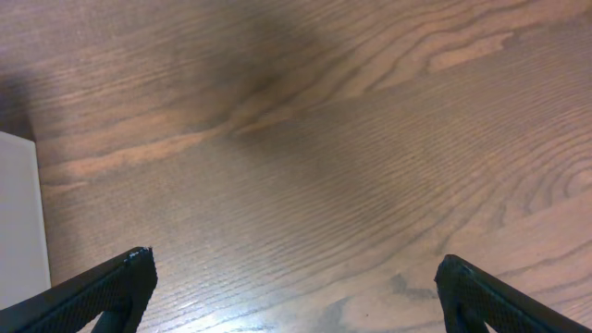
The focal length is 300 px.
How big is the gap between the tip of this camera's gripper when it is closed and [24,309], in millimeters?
64

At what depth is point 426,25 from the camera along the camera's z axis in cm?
33.9

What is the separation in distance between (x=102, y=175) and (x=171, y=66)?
12.3 cm

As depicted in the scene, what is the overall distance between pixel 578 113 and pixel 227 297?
1.427ft

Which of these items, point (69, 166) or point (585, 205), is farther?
point (585, 205)

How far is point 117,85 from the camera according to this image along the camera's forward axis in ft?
0.941

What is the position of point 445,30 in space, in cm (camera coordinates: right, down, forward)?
(17.4, -15.4, 34.1)

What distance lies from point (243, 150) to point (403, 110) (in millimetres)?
173

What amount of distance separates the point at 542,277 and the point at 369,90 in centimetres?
26.3

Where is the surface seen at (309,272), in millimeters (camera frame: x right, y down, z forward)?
(15, 100, 280)

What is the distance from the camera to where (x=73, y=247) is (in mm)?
260

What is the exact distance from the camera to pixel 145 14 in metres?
0.301

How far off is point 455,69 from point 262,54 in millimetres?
216

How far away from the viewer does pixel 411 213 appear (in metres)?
0.301

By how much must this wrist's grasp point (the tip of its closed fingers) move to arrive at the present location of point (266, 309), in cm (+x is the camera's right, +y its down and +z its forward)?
(-2.4, 9.6, 17.6)

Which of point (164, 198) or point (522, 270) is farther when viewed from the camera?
point (522, 270)

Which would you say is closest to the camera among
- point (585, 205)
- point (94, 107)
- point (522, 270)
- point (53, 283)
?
point (53, 283)

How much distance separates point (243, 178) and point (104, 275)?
0.693 feet

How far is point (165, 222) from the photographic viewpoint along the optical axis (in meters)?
0.272

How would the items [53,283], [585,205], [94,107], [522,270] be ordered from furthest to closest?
[585,205]
[522,270]
[94,107]
[53,283]

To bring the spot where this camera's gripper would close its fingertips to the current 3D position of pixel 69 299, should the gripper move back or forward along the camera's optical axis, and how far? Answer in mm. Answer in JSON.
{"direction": "back", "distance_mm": 30}

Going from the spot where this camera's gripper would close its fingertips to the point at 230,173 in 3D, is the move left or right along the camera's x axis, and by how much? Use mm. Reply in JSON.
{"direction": "left", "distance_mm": 59}

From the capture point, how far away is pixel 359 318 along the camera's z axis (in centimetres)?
27.9

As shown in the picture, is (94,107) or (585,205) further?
(585,205)

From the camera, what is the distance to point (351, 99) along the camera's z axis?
31.3 centimetres

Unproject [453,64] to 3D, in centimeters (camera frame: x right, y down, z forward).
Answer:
(18.0, -11.4, 33.5)

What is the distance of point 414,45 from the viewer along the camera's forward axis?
1.092 feet
